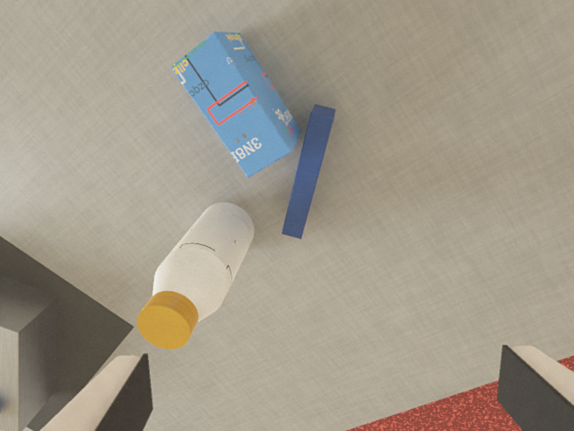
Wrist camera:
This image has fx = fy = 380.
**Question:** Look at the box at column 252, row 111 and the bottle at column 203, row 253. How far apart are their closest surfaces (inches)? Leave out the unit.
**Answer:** 1.9

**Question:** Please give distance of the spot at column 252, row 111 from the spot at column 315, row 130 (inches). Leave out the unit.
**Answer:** 1.7

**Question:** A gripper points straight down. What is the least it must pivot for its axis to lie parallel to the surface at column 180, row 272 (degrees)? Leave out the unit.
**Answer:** 22

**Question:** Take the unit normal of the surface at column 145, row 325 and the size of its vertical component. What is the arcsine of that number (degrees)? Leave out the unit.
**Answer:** 90

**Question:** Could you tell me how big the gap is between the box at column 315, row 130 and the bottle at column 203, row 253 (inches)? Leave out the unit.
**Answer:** 1.2

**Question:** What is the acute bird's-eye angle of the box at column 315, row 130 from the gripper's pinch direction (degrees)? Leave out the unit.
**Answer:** 77

